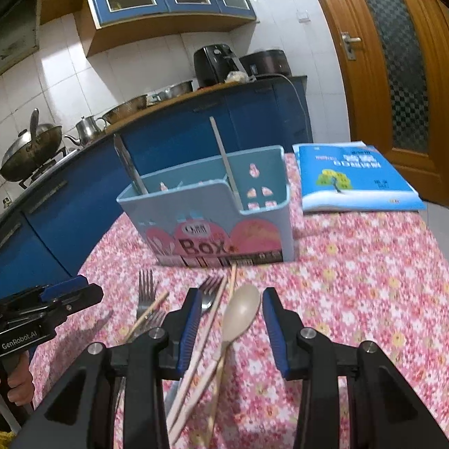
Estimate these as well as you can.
### If the blue book were pushed directly toward the centre of the photo, which way would it move in the image, right or left?
Options: left | right
left

### Would swinging the camera right bring the blue book closer to the middle of the image?
Options: yes | no
yes

